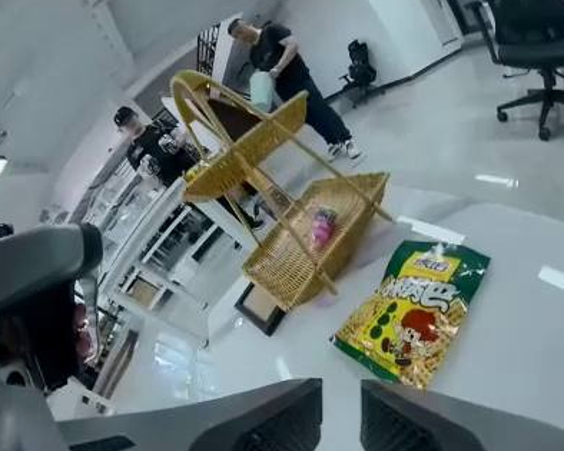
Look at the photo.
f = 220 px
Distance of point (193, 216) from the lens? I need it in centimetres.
366.9 centimeters
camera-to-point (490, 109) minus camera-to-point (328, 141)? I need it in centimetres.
-104.8 centimeters
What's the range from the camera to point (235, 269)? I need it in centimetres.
190.0 centimeters
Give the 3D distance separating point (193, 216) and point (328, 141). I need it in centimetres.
253.8 centimeters
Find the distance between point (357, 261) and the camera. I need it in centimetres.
30.1 centimeters
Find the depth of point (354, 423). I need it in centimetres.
14.0 centimeters
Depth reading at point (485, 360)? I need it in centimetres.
10.1 centimeters
